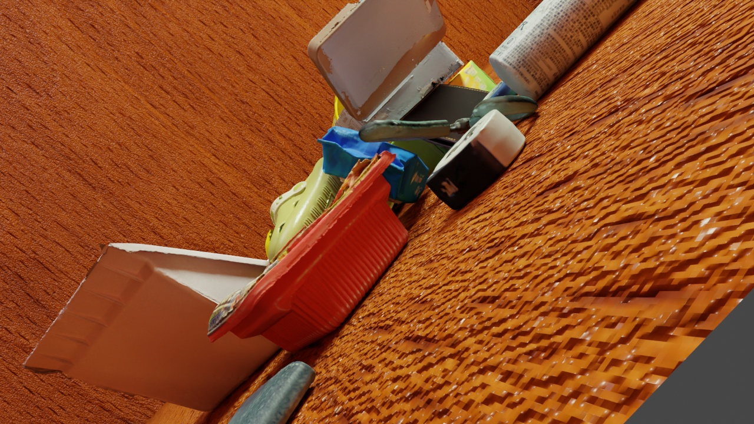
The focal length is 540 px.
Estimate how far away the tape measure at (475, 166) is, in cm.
38.7
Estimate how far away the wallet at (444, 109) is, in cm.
66.4
